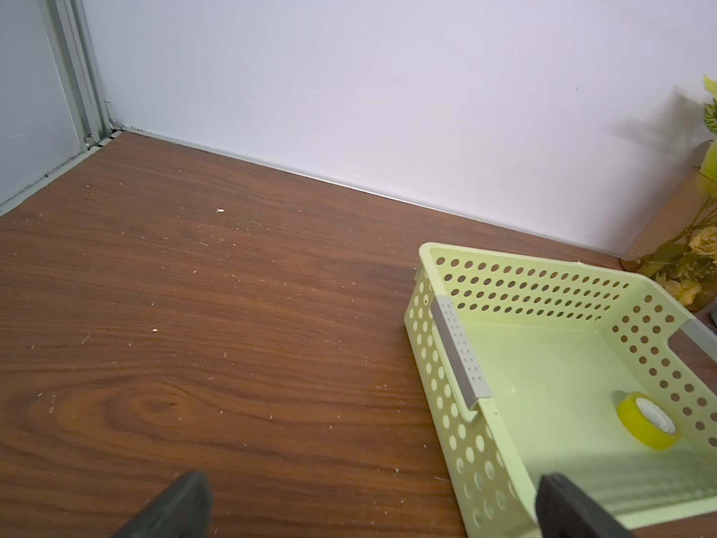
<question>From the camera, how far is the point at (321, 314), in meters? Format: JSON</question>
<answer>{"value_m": 0.317}</answer>
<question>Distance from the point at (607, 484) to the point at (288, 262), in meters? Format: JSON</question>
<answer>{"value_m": 0.346}</answer>
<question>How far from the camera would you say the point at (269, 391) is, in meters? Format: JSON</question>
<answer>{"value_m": 0.245}</answer>
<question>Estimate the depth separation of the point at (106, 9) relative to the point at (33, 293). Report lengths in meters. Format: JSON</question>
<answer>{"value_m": 0.179}</answer>
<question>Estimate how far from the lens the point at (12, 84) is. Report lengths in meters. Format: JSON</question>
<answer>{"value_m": 0.377}</answer>
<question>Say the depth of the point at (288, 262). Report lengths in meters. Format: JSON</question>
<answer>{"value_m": 0.364}</answer>
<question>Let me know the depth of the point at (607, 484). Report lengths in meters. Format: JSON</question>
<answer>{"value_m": 0.242}</answer>
